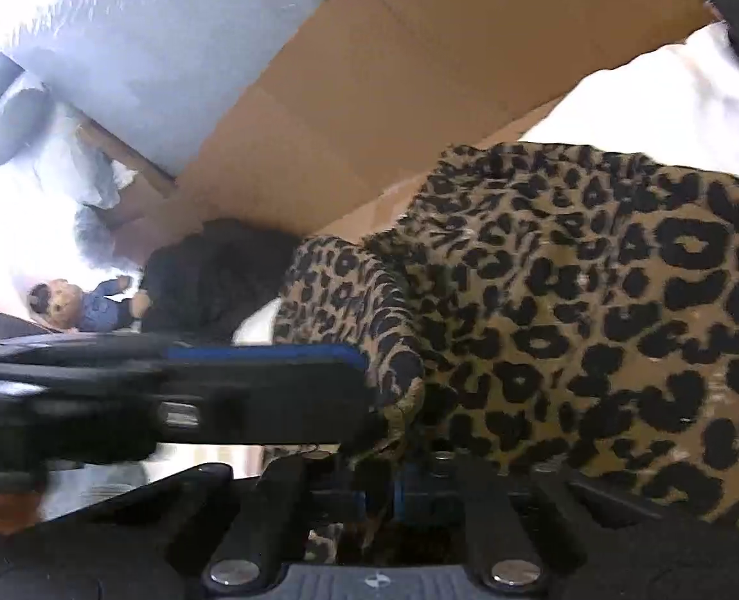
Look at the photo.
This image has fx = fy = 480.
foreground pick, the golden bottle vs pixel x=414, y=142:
Not in this picture
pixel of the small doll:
x=83, y=300
